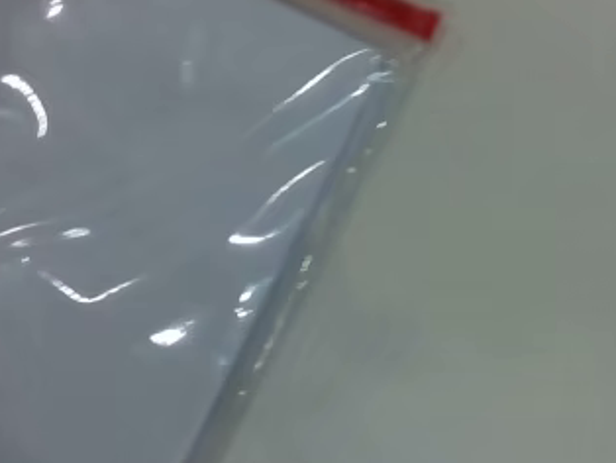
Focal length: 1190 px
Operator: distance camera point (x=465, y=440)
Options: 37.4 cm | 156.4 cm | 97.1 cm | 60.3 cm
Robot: 37.4 cm
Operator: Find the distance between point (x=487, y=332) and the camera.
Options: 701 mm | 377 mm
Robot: 377 mm
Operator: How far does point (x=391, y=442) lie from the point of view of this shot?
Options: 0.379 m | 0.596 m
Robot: 0.379 m
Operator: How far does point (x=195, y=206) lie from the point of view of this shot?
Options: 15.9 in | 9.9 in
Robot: 15.9 in
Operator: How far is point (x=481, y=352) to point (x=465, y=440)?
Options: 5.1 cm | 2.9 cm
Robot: 2.9 cm
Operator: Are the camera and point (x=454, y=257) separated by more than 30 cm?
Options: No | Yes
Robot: Yes
